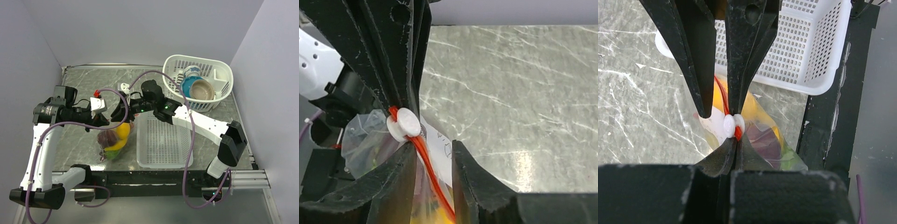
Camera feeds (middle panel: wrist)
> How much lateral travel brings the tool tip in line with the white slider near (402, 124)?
left 14 millimetres
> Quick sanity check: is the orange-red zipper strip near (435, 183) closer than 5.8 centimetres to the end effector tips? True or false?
true
